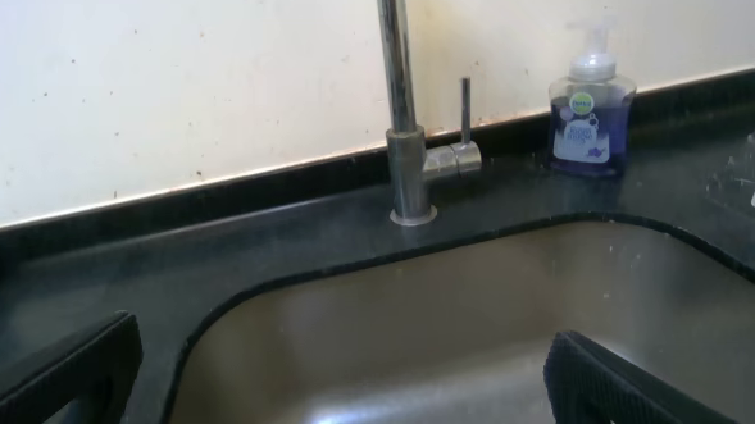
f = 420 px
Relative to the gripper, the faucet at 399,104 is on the right.
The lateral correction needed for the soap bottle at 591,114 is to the right.
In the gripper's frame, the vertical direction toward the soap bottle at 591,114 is down.
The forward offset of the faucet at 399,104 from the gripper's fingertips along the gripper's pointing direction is 30.4 centimetres.
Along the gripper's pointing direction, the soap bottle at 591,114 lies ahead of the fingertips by 36.0 centimetres.
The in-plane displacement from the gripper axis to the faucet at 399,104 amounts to 4.4 centimetres right and 2.9 centimetres down.
